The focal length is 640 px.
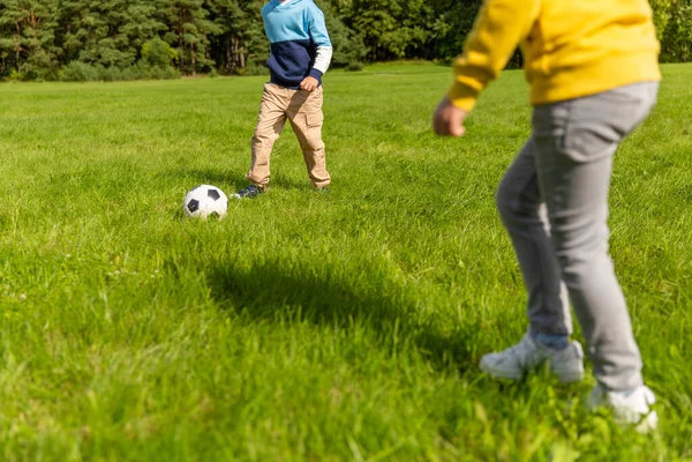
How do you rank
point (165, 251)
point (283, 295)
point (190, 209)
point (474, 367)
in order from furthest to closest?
point (190, 209) → point (165, 251) → point (283, 295) → point (474, 367)

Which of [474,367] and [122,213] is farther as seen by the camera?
[122,213]

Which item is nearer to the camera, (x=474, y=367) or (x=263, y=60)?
(x=474, y=367)

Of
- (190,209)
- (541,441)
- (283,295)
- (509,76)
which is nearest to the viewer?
(541,441)

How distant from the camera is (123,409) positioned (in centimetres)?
199

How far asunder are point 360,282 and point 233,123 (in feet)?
28.6

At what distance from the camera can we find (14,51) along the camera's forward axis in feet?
200

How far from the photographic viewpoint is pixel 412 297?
9.42ft

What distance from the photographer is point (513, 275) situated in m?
3.31

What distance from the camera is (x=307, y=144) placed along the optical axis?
19.3 feet

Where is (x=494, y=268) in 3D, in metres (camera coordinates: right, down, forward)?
(0.78, 0.20, 3.37)

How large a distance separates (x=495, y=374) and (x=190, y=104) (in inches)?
652

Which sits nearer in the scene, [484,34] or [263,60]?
[484,34]

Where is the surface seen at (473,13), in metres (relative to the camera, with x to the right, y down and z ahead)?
(13.04, -22.25, 65.75)

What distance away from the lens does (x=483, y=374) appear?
2219 millimetres

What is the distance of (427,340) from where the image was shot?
8.13 feet

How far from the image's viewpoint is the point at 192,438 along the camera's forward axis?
184 centimetres

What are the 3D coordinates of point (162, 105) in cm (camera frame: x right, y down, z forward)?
(-490, -334, 1712)

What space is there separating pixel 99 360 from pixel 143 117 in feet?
36.5

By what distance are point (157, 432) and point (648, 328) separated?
72.5 inches

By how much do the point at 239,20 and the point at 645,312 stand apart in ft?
220

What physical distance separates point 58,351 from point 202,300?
25.8 inches

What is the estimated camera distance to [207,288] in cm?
293
